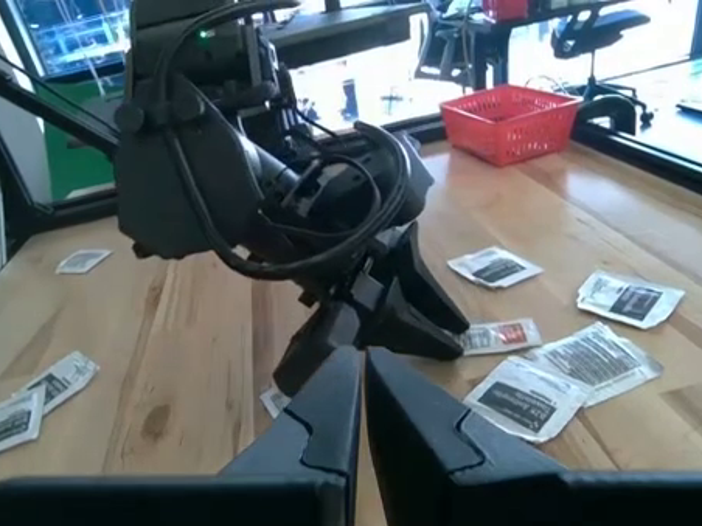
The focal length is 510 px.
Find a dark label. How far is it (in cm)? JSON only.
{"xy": [507, 401], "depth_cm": 28.2}
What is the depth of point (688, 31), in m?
3.424
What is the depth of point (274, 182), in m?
0.283
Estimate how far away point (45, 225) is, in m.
0.698
